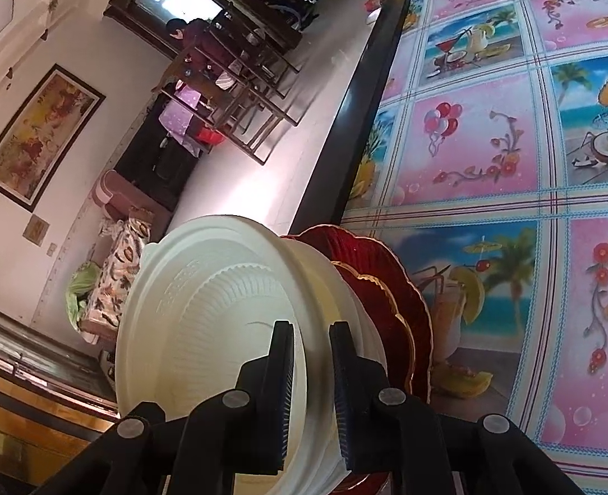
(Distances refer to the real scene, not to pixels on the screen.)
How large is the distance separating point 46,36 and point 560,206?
18.039ft

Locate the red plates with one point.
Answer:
[402, 305]

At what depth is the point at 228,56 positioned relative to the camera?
102.31 inches

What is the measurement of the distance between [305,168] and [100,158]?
3.301 meters

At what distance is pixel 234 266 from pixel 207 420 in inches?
4.83

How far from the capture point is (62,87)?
343.4cm

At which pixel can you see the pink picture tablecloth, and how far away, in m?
(576, 136), 0.173 m

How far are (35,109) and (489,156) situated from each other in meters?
4.989

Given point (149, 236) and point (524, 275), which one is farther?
point (149, 236)

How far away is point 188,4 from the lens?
368.6 cm

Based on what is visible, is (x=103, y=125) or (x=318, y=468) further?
(x=103, y=125)

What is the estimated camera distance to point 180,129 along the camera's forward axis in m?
3.572

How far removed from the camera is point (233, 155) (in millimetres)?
3135

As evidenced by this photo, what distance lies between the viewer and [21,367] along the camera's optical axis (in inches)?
81.39

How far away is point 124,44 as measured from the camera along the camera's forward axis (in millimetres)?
3973

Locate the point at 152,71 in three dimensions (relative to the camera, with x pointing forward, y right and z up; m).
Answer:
(4.305, -2.254, 2.609)

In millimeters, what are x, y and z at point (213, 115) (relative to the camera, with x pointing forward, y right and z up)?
(2451, -695, 1007)

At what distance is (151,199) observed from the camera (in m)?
3.495

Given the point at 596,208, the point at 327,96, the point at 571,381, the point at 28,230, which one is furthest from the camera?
the point at 28,230
